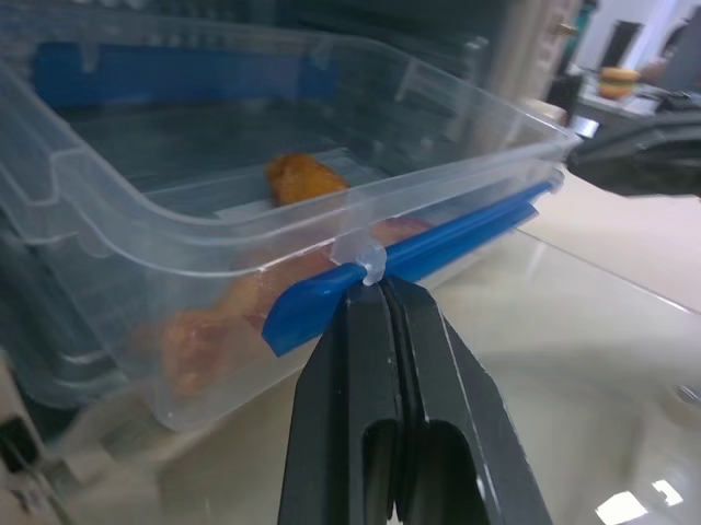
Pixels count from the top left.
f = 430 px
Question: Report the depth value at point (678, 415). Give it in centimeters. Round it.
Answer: 19cm

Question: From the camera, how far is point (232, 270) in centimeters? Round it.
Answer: 9cm

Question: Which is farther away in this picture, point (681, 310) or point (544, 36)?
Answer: point (681, 310)

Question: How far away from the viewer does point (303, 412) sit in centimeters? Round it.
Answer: 6cm

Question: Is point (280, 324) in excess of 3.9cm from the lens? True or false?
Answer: true

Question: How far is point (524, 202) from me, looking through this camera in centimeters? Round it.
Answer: 17cm

